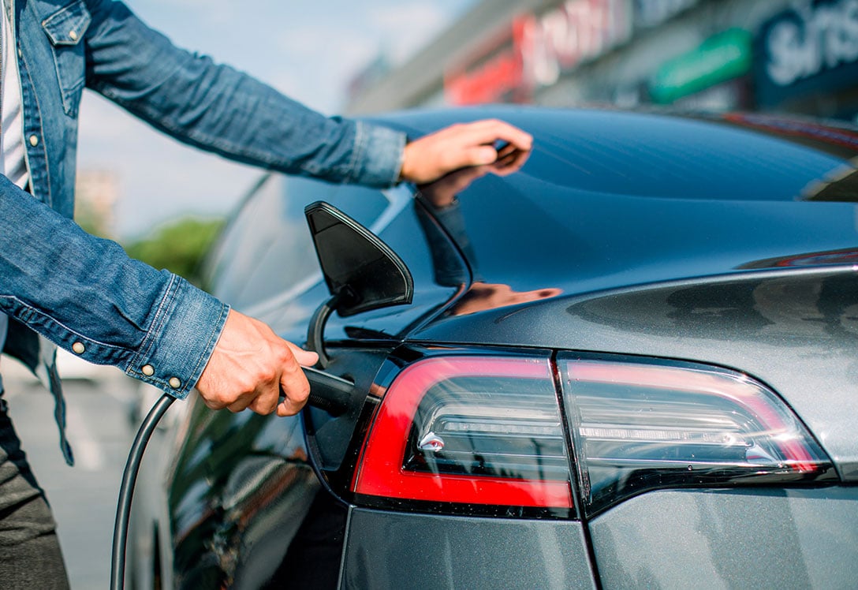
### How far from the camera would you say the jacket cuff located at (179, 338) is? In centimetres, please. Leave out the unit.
127.5

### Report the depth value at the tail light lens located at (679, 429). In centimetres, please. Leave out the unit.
114.4

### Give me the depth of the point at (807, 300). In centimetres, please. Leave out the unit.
114.0

